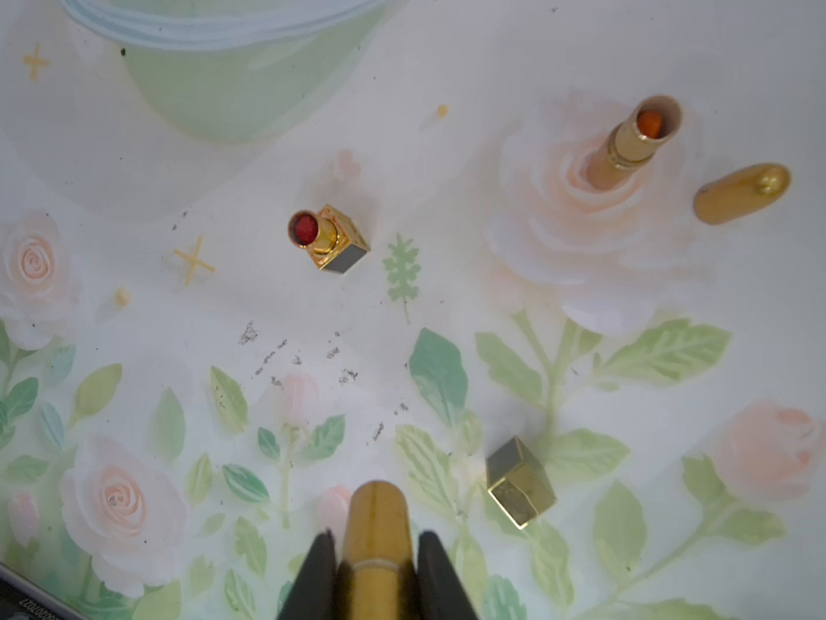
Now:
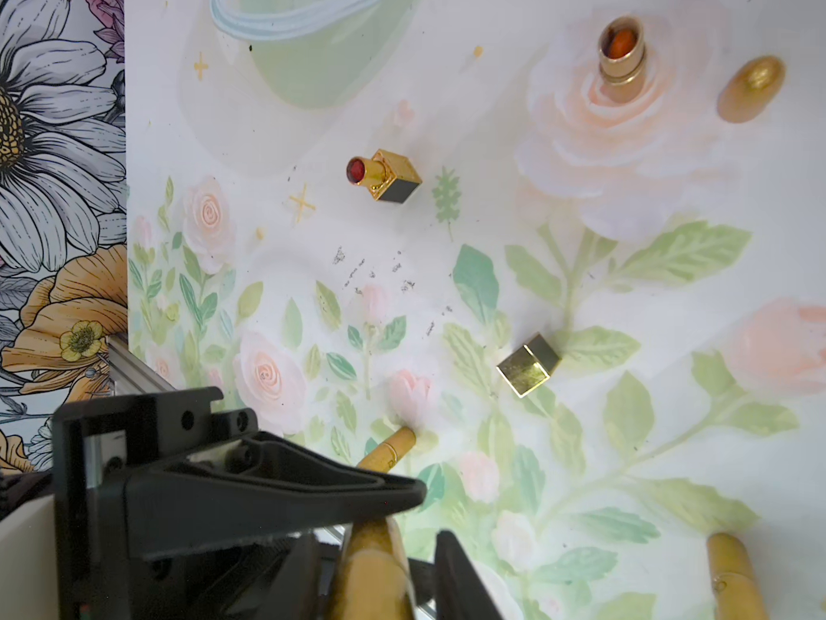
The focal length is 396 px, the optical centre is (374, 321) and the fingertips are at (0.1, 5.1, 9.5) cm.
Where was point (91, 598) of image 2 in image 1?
out of view
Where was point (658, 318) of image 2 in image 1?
[646, 420]
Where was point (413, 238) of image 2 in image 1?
[357, 317]
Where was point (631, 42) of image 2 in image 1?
[662, 124]
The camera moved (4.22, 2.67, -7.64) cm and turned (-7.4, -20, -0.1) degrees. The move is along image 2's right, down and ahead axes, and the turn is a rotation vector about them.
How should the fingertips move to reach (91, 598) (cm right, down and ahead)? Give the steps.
Match in image 1: out of view, so can't triangulate
Estimated depth ≈ 10.9 cm
Right of the camera ≈ -7.8 cm
Down from the camera ≈ 7.1 cm
From the fingertips = (right, down, depth) - fingertips = (-7.8, 7.1, 10.9) - (0.1, 5.1, 9.5) = (-7.9, 2.0, 1.4) cm
Would closing now pinch that exact spot? no
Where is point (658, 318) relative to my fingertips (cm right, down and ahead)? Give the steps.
Match in image 1: (646, 420)
Lens distortion: small
Without the rotation = (646, 420) rotated by (7.4, 20, 0.1) degrees = (913, 396)
Shift in x = 913 - 658 = 255 px
Pixels from centre = 913 - 374 = 539 px
Depth = (focal length · move right - pixels from centre · move ahead) / shift = (396 · 4.22 - 539 · (-7.64)) / 255 = (1671.12 - (-4117.96)) / 255 = 5789.08 / 255 = 22.7 cm
Right of the camera = (x - centre x) · depth / focal length = (658 - 374) · 22.7 / 396 = 16.3 cm
Down from the camera = (y - centre y) · depth / focal length = (318 - 321) · 22.7 / 396 = -0.2 cm
From the fingertips = (right, down, depth) - fingertips = (16.3, -0.2, 22.7) - (0.1, 5.1, 9.5) = (16.2, -5.3, 13.2) cm
Would closing now pinch that exact spot? no
